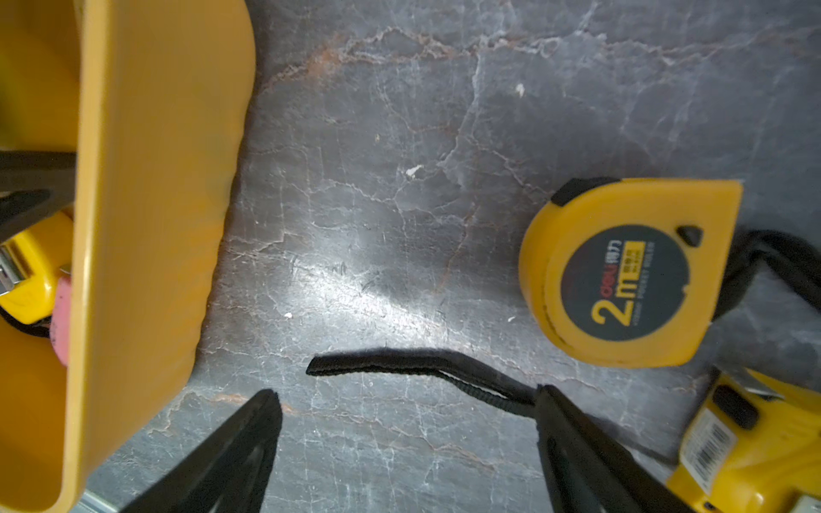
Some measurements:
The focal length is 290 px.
Alignment to the barcoded tape measure located at (745, 449), two components please: lateral and vertical.
Correction is 11.3 centimeters right and 1.1 centimeters down.
